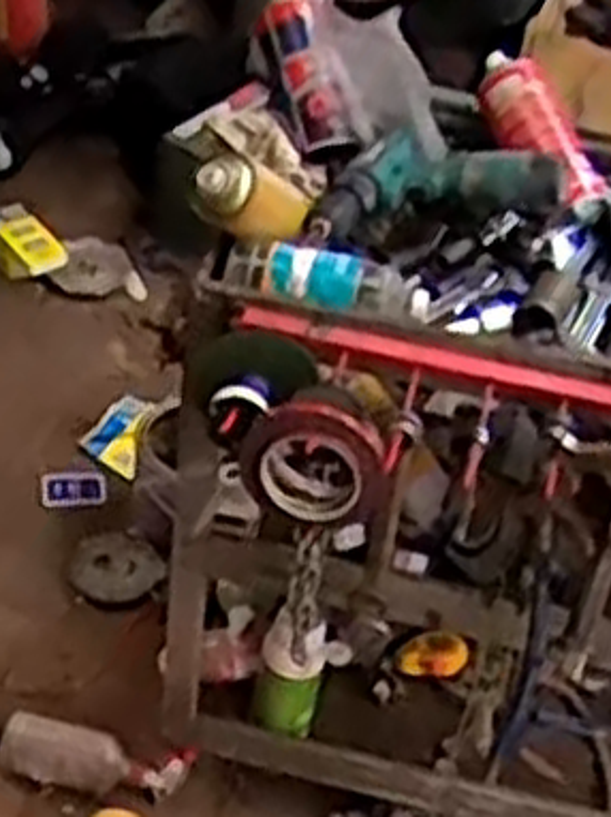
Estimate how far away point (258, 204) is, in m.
1.194
